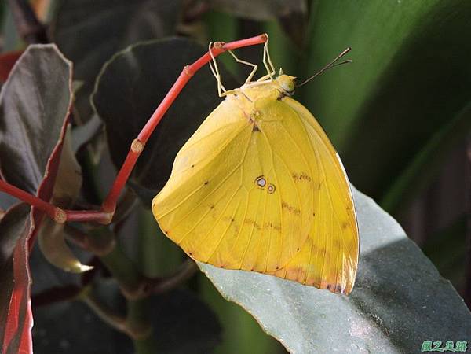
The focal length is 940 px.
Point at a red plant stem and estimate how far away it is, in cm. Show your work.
Position in the image: (163, 109)
Endpoints: (102, 207), (264, 34)
Span in the image = √((264 - 102)² + (207 - 34)²) = 237 px
Actual span ≈ 3.7 cm
Distance from the camera = focal length × actual span / span in the image = 940 × 3.7 / 237 = 14.7 cm
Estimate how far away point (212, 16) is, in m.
0.24
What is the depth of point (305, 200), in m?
0.17
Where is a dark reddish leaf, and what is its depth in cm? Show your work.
Position in the image: (140, 100)
Endpoints: (133, 188), (170, 38)
Span in the image = √((170 - 133)² + (188 - 38)²) = 154 px
Actual span ≈ 2.9 cm
Distance from the camera = focal length × actual span / span in the image = 940 × 2.9 / 154 = 17.7 cm
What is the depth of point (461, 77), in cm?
18.8
